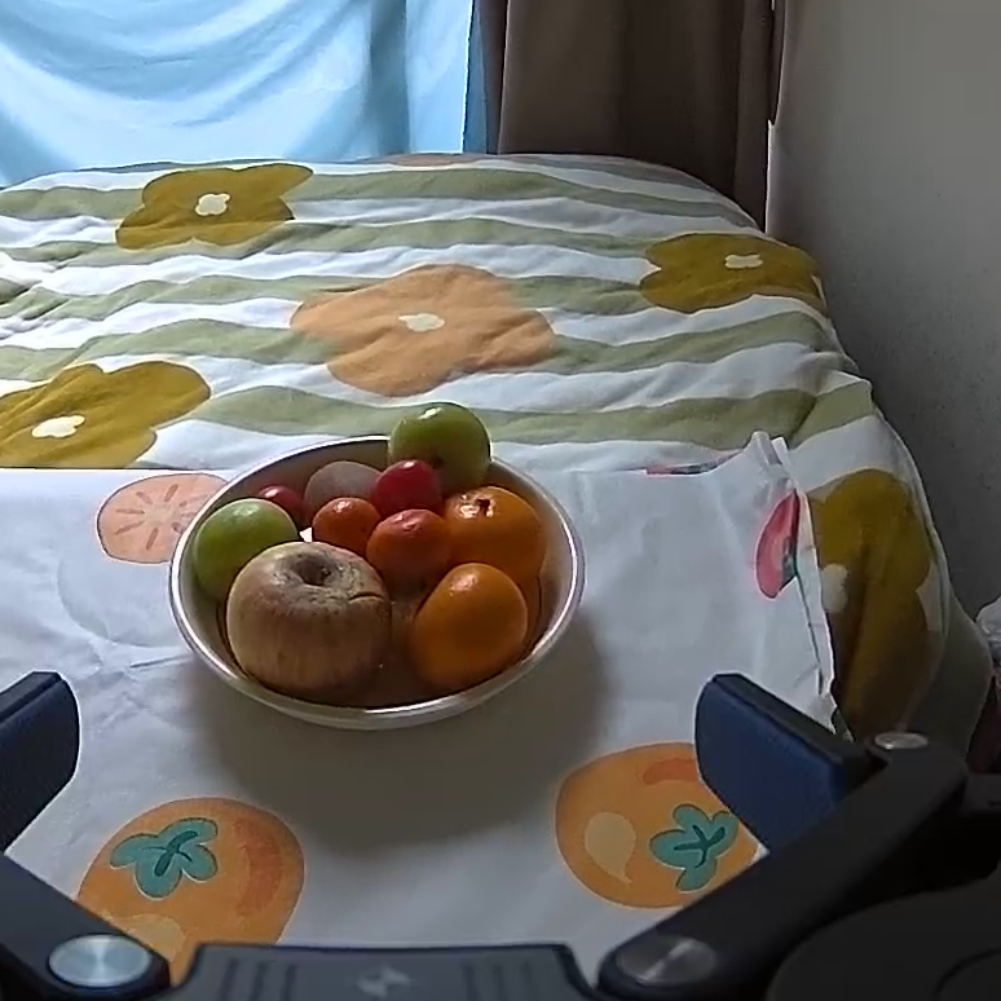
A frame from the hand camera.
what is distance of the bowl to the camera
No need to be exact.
approx. 45 cm
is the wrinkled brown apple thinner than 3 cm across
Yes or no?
no
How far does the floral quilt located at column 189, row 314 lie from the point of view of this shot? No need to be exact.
approx. 113 cm
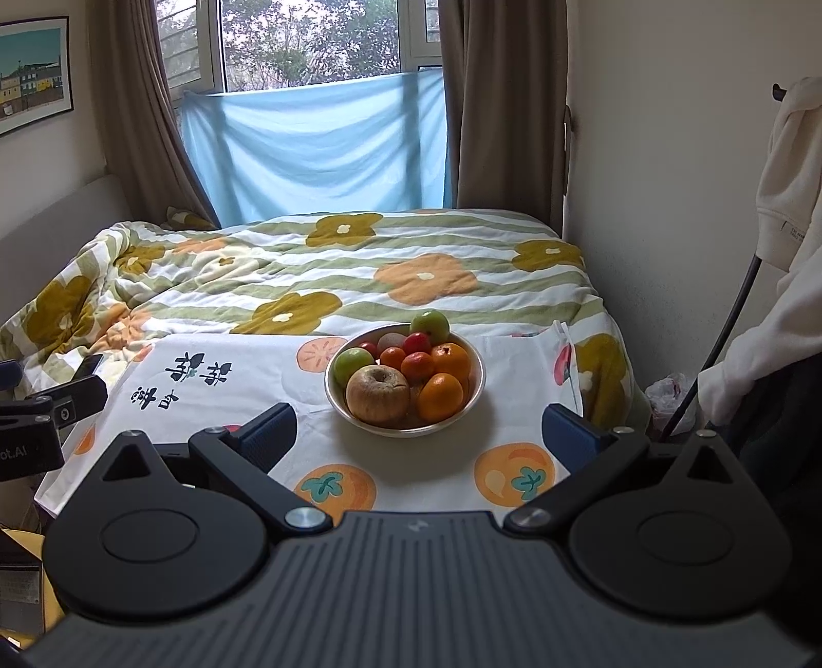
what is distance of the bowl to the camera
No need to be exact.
approx. 45 cm
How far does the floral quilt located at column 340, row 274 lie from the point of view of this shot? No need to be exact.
approx. 112 cm
